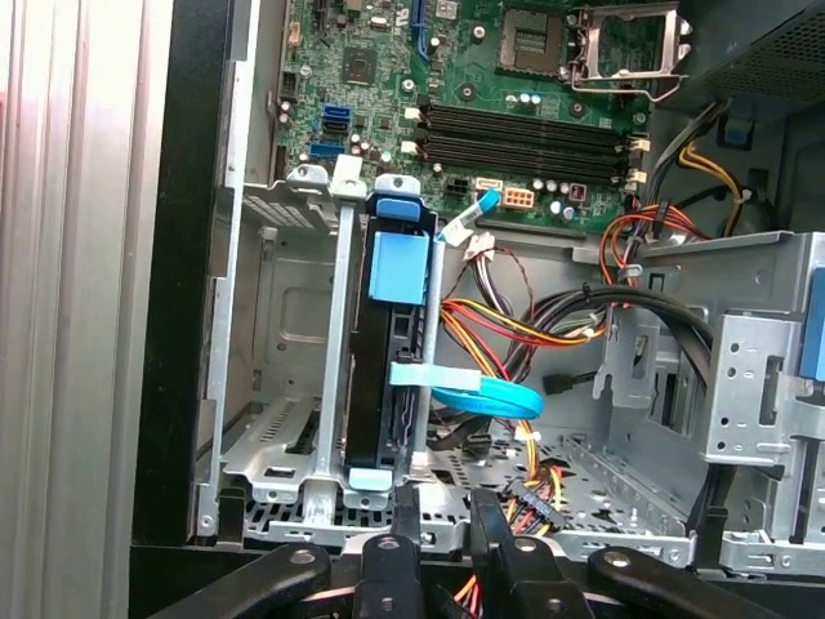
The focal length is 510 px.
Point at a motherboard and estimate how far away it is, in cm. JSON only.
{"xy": [451, 93], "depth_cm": 33.2}
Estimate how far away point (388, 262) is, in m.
0.196
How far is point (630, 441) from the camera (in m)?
0.327
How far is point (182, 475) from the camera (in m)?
0.178
